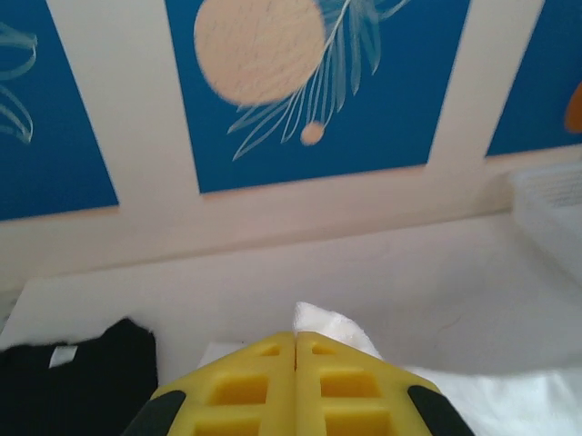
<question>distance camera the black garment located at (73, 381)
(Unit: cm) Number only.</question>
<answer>41.7</answer>
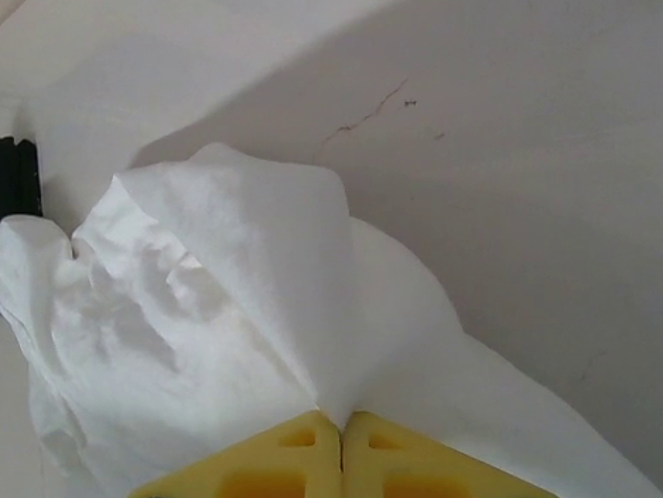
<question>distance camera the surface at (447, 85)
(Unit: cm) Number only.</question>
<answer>24.9</answer>
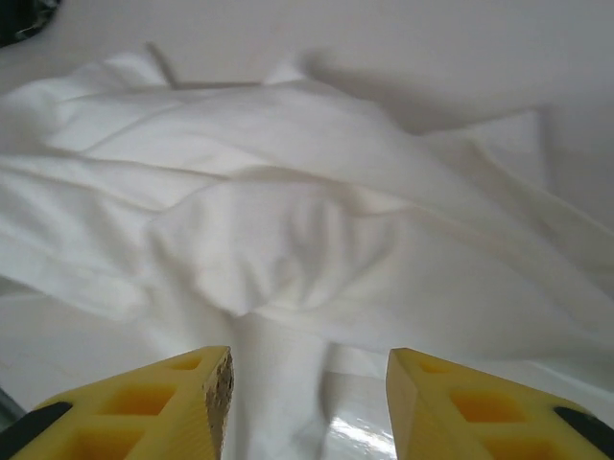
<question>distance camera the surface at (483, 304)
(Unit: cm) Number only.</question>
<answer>16.6</answer>
